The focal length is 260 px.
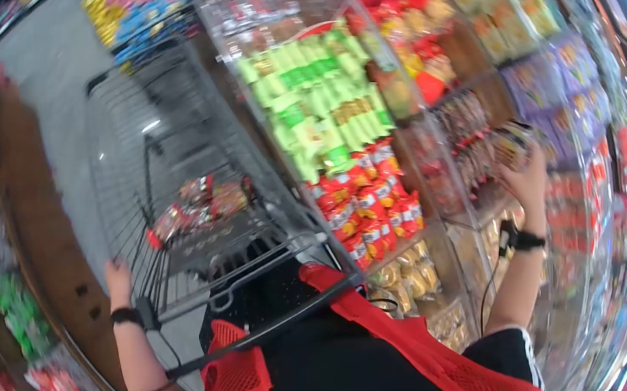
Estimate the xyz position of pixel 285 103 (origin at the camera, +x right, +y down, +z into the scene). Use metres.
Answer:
(-0.057, -0.186, 0.504)

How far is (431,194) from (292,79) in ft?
1.570

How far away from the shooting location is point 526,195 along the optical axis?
346 millimetres

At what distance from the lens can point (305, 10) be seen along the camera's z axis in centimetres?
66.6

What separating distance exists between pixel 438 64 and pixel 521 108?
0.263 m

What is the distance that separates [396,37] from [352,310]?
22.17 inches

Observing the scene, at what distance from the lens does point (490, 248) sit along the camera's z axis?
56.2cm

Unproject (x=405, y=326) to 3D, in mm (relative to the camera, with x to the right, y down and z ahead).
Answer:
(143, 205, 351)

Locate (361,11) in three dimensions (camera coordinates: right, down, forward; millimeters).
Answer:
(111, -394, 459)

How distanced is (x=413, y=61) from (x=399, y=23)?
0.347ft

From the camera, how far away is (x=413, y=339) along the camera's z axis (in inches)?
12.19

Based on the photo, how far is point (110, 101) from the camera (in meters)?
0.669

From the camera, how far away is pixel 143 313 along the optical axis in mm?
389

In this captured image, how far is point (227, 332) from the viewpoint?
1.480ft

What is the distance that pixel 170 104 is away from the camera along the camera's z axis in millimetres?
1129

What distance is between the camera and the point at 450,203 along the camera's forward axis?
2.110 ft
